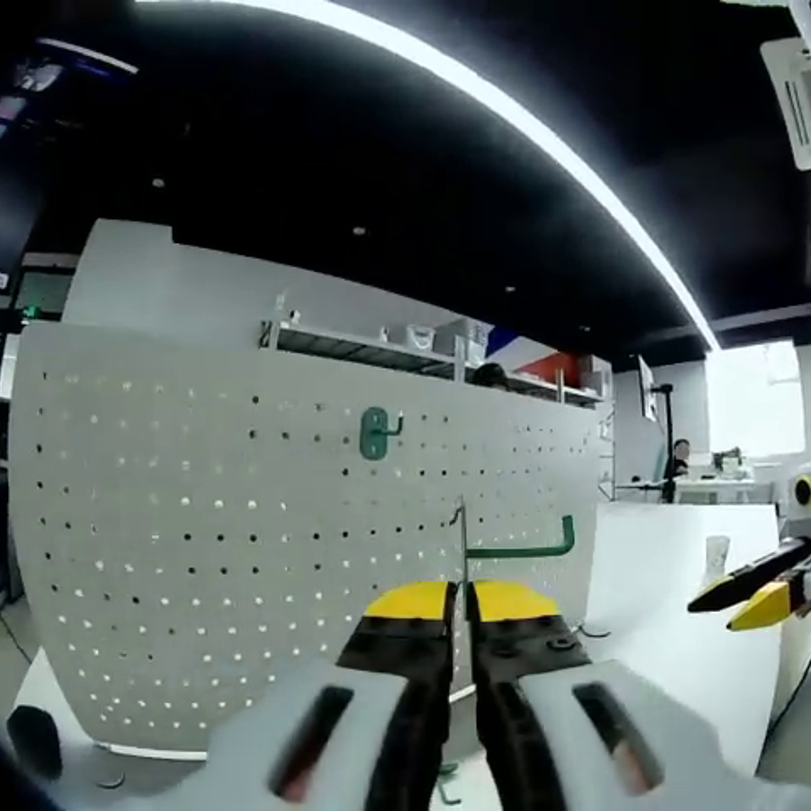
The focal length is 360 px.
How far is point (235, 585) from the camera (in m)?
0.206
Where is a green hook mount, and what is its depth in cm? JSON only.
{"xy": [377, 433], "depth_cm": 29.7}
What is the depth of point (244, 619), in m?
0.204
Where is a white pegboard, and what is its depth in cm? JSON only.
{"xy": [213, 490], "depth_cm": 20.6}
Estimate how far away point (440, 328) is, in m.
3.226
